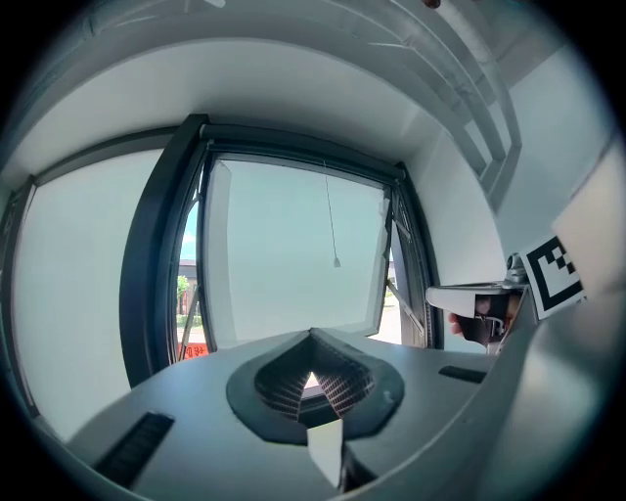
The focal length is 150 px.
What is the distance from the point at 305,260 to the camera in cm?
59.0

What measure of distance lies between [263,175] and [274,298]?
1.584 feet

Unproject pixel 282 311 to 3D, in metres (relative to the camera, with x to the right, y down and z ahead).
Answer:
(-0.130, 0.254, 0.570)

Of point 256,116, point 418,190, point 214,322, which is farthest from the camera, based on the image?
point 418,190

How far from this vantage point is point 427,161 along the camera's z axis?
508 mm

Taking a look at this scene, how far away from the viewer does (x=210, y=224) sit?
1.505ft

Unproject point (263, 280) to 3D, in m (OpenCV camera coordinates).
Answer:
(-0.192, 0.118, 0.540)

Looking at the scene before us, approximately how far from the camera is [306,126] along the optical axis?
1.546 ft

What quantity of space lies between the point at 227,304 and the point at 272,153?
22.33 inches

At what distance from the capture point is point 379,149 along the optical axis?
22.63 inches

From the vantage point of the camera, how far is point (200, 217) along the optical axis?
42.3cm

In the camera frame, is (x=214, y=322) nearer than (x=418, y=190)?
Yes

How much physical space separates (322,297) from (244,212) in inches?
18.45

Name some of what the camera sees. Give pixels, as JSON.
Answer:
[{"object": "cord weight", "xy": [336, 262]}]

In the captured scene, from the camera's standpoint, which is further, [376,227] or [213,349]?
[376,227]

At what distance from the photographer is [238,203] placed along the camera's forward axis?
1.616ft

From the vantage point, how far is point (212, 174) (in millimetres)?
431

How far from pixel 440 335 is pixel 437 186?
1.996 feet
